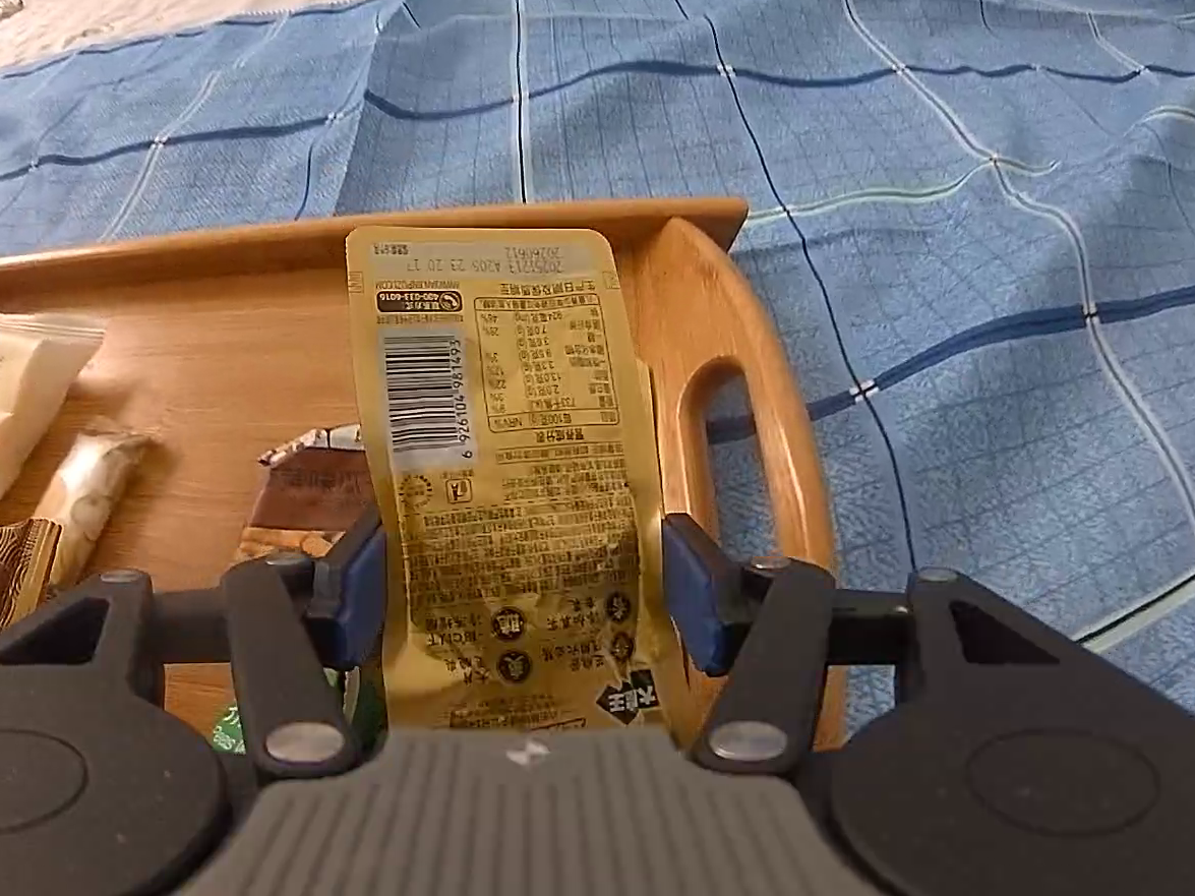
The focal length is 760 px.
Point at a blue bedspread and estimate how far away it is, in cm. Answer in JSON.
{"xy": [1044, 246], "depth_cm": 23.1}
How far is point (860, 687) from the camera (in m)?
0.15
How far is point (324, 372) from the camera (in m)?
0.25
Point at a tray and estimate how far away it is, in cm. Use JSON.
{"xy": [225, 357], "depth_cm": 25.7}
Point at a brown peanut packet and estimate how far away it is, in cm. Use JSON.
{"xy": [501, 384], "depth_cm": 14.4}
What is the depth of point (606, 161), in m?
0.33
